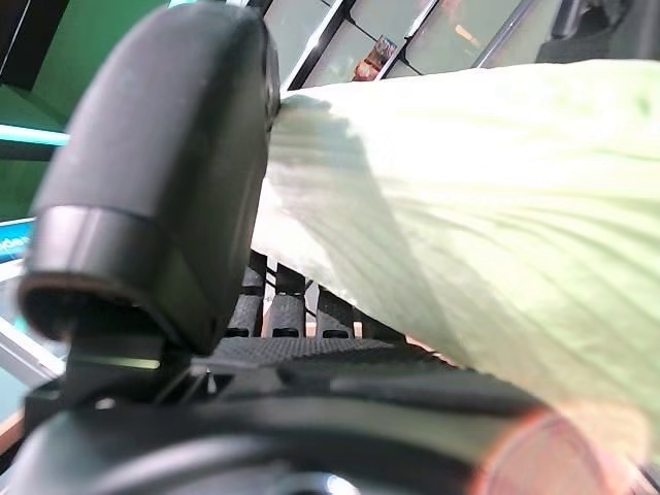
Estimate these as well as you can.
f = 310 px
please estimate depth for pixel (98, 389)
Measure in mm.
45 mm, roughly.
